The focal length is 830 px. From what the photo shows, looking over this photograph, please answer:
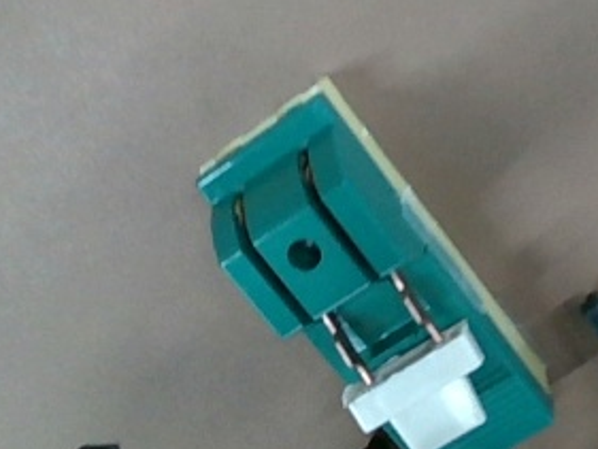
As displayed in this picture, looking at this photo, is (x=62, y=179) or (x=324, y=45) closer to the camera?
(x=324, y=45)

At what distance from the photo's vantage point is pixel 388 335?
0.23m

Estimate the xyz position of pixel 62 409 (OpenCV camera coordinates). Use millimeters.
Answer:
(-78, 61, 296)

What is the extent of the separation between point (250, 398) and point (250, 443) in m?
0.02

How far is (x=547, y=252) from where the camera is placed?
25.0cm

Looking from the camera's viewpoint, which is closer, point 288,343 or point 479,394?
point 479,394

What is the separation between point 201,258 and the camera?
268 millimetres

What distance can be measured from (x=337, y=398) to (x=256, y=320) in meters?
0.04

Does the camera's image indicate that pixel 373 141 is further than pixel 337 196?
Yes

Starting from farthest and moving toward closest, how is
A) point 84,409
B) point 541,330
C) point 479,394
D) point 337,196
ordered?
1. point 84,409
2. point 541,330
3. point 479,394
4. point 337,196

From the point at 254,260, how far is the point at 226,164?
3.1cm

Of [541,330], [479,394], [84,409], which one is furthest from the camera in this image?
[84,409]

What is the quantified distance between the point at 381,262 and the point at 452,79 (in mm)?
62

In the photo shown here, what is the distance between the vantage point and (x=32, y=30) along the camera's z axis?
9.83 inches

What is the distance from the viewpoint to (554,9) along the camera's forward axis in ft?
0.73

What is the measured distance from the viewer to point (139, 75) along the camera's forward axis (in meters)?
0.25

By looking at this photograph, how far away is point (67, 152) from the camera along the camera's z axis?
262mm

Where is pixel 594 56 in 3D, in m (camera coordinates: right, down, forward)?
(0.085, -0.048, 0.226)

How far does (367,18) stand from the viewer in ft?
0.77

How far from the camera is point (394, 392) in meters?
0.22

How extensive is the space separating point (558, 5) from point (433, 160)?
5.9cm

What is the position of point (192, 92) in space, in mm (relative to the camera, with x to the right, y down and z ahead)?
(-31, -39, 249)

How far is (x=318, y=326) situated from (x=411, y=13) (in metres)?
0.09
